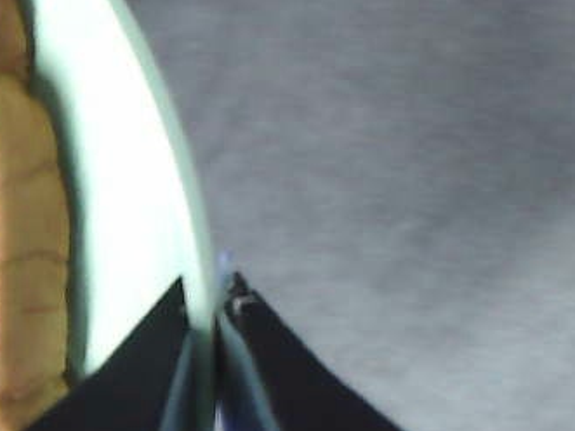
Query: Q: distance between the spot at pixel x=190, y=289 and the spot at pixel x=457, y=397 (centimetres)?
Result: It's about 22.0 cm.
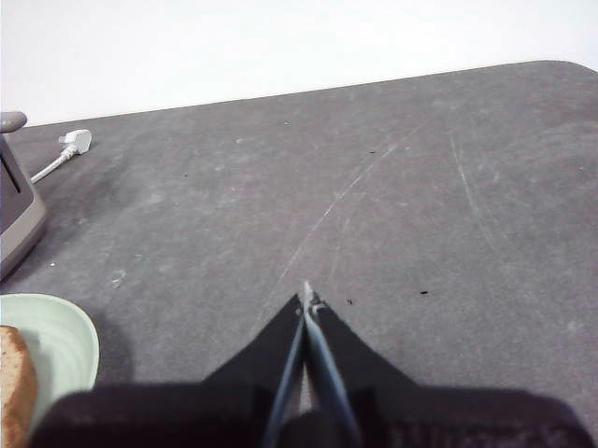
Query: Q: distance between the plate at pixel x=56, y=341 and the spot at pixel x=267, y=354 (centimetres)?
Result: It's about 26.4 cm.
